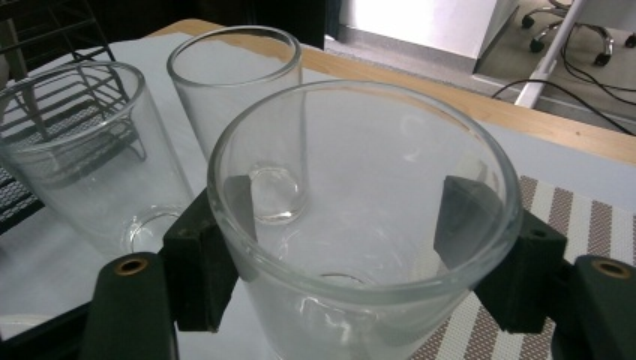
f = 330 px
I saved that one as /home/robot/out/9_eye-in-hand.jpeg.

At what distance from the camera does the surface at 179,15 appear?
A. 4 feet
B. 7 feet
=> A
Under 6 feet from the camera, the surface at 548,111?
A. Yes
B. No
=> A
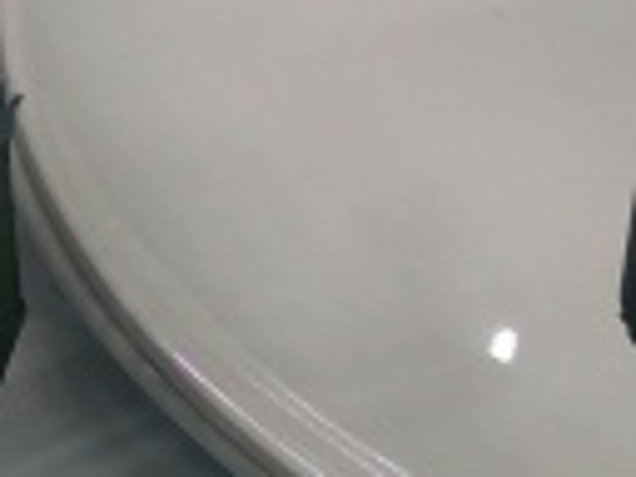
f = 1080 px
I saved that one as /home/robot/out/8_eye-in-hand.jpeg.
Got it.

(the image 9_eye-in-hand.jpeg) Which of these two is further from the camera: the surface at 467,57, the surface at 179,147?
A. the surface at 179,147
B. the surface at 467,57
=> B
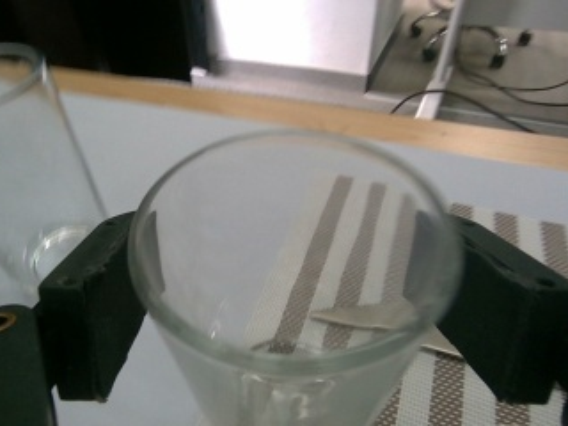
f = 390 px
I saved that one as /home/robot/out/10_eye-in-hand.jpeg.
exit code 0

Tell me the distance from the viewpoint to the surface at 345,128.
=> 1 foot
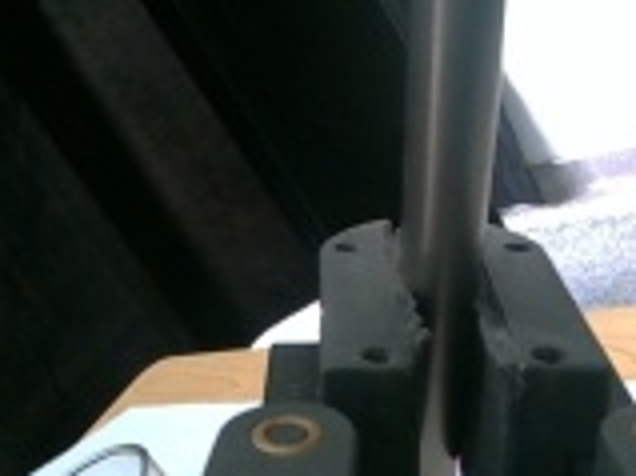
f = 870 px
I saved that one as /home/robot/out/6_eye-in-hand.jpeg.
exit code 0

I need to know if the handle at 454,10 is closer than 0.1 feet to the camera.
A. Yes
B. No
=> B
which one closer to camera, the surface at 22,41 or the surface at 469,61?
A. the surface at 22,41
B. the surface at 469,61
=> B
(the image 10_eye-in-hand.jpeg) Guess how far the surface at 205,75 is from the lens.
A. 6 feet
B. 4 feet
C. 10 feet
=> A
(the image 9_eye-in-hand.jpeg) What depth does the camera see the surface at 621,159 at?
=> 1 foot
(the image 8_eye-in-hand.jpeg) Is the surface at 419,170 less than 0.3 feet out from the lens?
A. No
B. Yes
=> A
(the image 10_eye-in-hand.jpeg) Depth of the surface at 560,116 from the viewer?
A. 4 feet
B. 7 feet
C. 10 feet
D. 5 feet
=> D
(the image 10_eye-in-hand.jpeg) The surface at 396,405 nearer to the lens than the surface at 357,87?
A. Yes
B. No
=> A
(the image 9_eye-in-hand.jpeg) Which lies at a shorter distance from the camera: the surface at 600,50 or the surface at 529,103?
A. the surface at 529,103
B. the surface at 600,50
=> A
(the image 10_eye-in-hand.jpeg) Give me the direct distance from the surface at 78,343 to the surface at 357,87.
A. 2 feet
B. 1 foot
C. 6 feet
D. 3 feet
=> C
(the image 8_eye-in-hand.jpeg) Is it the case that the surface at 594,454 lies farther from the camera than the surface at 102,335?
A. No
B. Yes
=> B
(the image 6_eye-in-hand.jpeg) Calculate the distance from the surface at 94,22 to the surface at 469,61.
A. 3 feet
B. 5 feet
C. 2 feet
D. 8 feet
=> B
